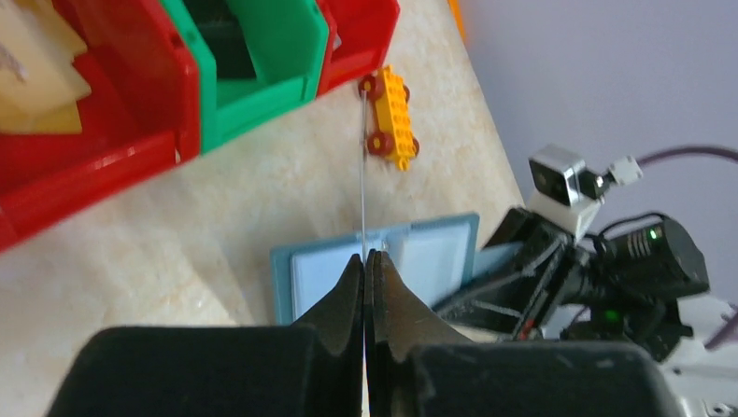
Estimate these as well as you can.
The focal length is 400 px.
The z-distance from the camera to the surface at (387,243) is 281 millimetres.
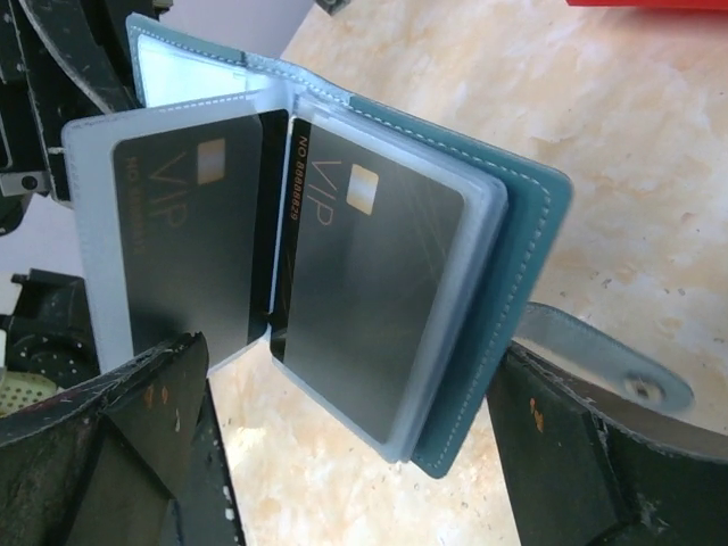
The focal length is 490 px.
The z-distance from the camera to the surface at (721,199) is 190 millimetres.
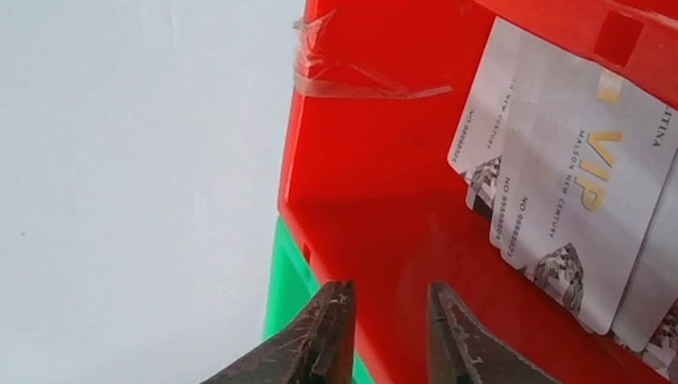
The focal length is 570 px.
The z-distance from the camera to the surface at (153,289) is 462 millimetres.
